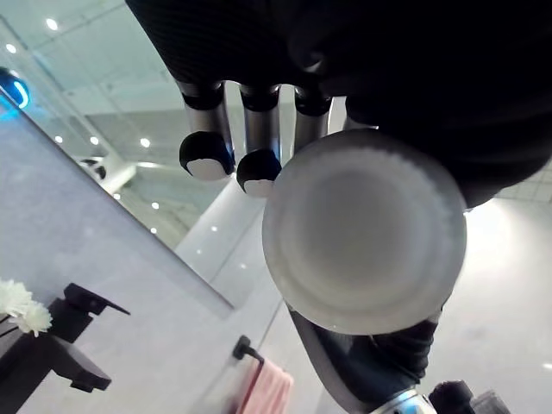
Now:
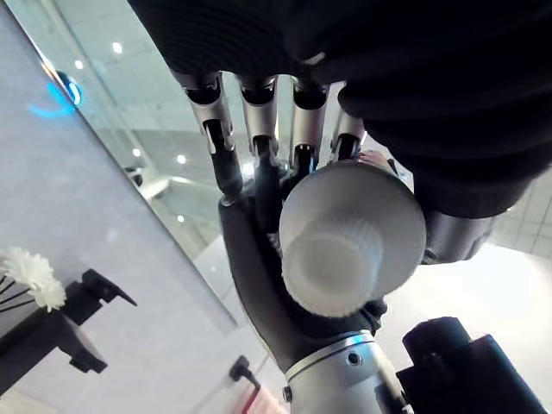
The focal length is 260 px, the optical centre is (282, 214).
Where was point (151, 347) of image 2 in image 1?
[150, 346]
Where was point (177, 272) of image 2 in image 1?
[164, 268]
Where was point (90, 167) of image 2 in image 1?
[46, 170]
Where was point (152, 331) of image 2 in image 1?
[149, 331]
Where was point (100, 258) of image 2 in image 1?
[78, 268]
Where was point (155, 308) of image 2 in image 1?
[148, 308]
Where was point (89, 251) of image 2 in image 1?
[64, 263]
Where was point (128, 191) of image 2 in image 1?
[94, 193]
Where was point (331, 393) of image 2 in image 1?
out of view
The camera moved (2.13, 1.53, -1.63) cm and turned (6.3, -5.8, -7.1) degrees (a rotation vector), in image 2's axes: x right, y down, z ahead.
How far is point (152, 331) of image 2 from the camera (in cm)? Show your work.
Same point in image 1: (149, 331)
Lens distortion: small
Corrected for the turn = (149, 331) rotated by (-6.3, 5.8, 7.1) degrees = (160, 344)
Shift in y = 344 − 331 = 13 px
Pixels from centre = 344 − 214 = 130 px
Depth = (focal length × move down − pixels from centre × move ahead) / shift = (260 × 1.53 − 130 × (-1.63)) / 13 = (397.8 − (-211.9)) / 13 = 609.7 / 13 = 46.9 cm
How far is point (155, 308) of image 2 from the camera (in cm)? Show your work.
Same point in image 1: (148, 308)
Lens distortion: small
Corrected for the turn = (148, 308) rotated by (-6.3, 5.8, 7.1) degrees = (163, 320)
Shift in y = 320 − 308 = 12 px
Pixels from centre = 320 − 214 = 106 px
Depth = (focal length × move down − pixels from centre × move ahead) / shift = (260 × 1.53 − 106 × (-1.63)) / 12 = (397.8 − (-172.78)) / 12 = 570.58 / 12 = 47.5 cm
